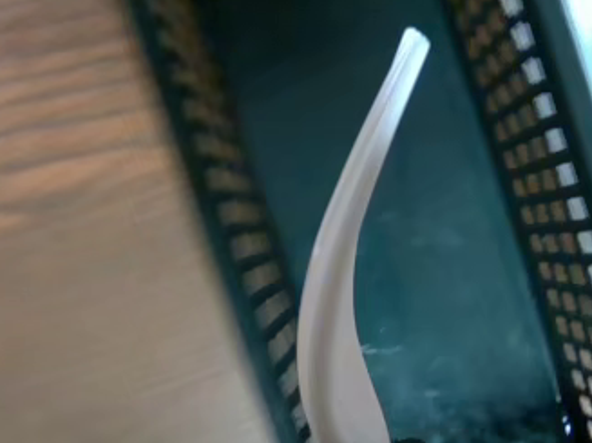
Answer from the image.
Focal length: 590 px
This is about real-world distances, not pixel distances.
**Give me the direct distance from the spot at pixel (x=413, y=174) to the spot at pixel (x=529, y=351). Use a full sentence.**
As the crow flies, the spot at pixel (x=413, y=174) to the spot at pixel (x=529, y=351) is 9.6 centimeters.

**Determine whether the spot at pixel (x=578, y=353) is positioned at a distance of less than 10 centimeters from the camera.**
no

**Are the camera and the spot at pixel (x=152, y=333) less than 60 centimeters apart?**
yes

